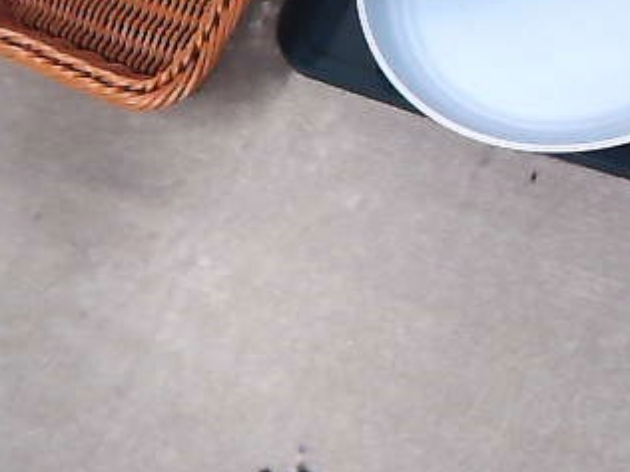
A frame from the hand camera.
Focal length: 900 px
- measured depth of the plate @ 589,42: 44 cm
